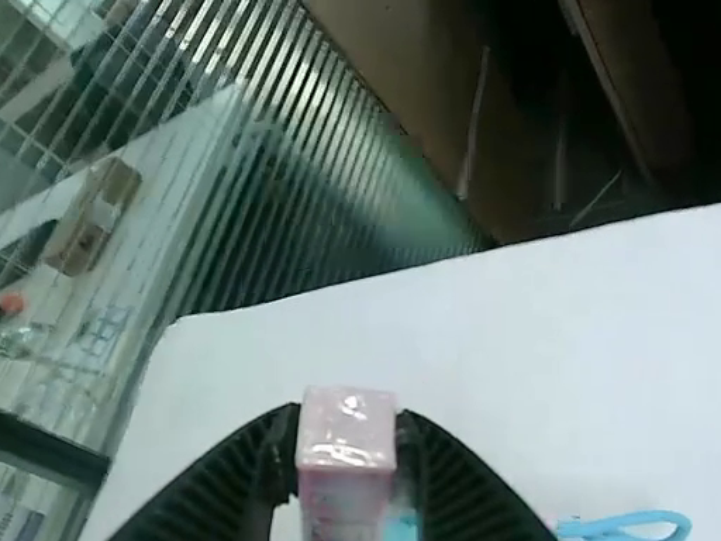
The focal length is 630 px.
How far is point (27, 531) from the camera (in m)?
0.66
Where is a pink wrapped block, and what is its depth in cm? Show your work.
Pixel: (348, 493)
Opposite edges: (297, 489), (392, 489)
Apparent span = 392 - 297 = 95 px
Real span: about 1.9 cm
Distance from the camera = focal length * real span / apparent span = 630 * 1.9 / 95 = 12.6 cm
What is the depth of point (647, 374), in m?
0.38
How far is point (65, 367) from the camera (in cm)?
75.6
